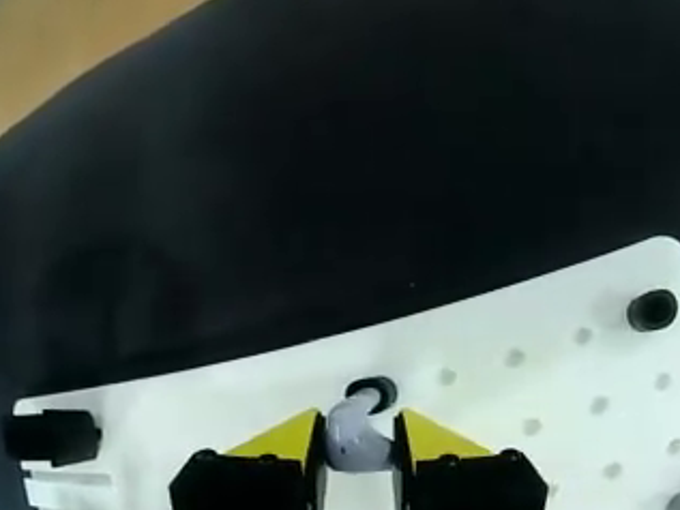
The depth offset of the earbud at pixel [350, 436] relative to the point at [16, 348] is -106 millimetres.
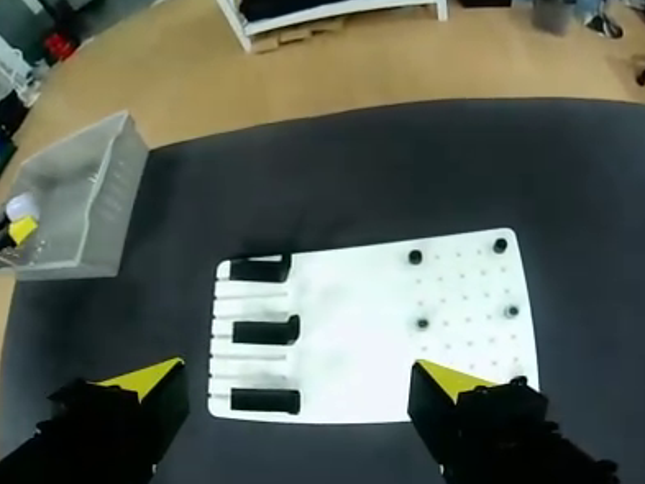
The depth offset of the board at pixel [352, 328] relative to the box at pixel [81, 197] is -203 millimetres.
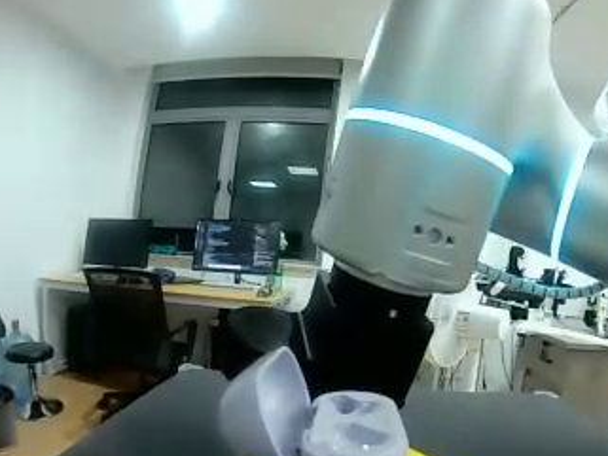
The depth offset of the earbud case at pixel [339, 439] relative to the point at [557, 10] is -1627 millimetres.
